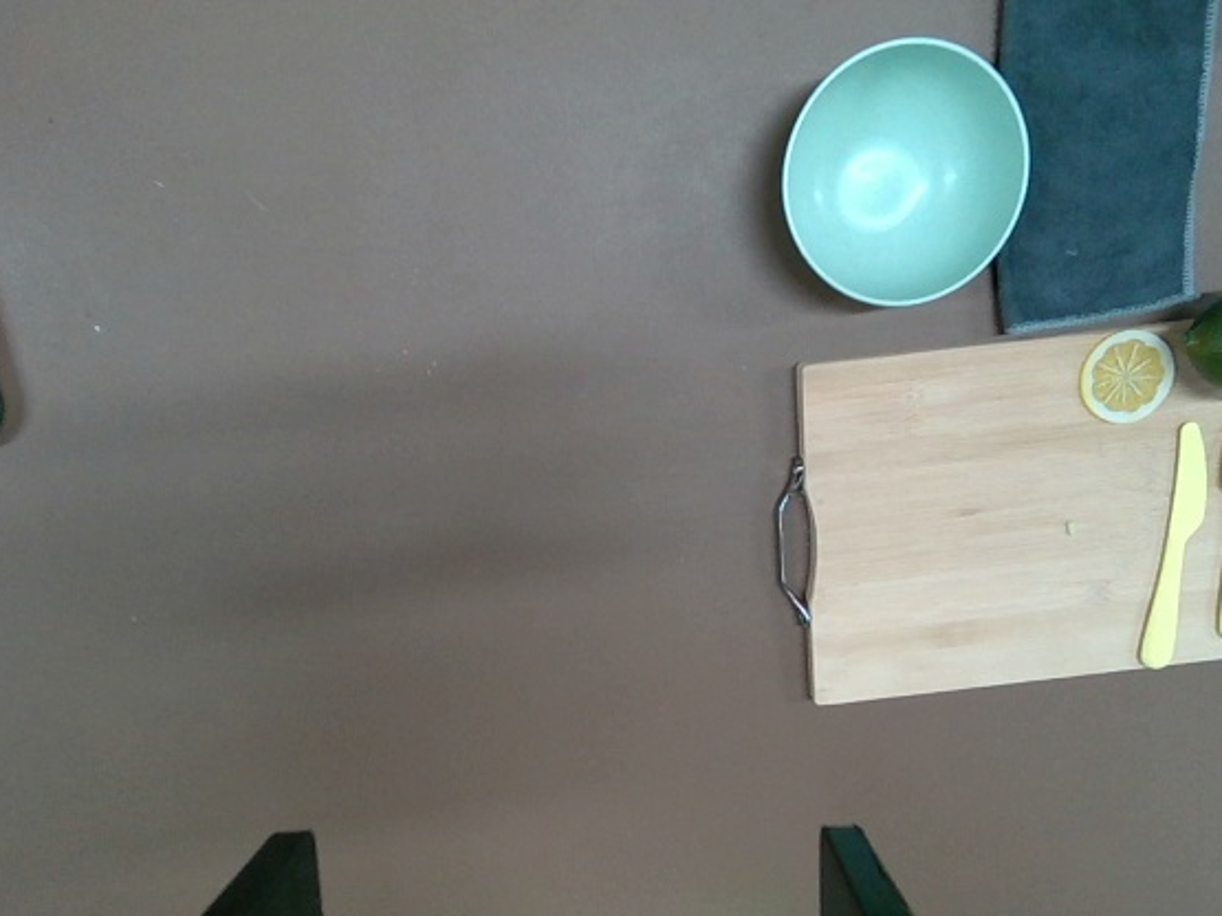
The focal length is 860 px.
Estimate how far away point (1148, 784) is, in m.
0.634
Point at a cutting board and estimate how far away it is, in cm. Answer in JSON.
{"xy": [987, 538], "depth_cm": 56.0}
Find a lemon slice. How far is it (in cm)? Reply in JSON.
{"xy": [1130, 373], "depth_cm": 52.7}
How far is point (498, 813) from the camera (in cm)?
62.2
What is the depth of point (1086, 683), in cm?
60.4
